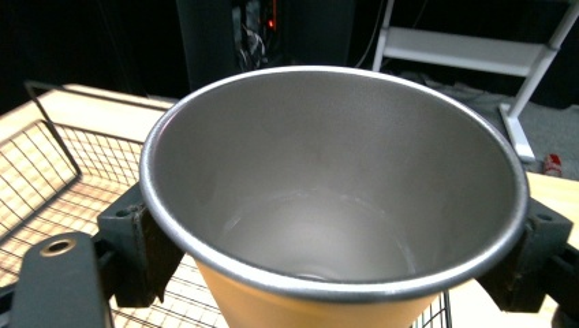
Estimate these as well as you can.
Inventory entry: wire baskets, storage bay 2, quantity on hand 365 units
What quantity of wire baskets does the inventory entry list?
365 units
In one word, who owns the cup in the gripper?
Unknown
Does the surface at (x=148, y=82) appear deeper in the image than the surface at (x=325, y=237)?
Yep
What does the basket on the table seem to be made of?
It seems to be made of dark metal wire.
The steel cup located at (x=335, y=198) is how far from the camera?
130 millimeters
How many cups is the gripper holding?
The gripper is holding one cup.
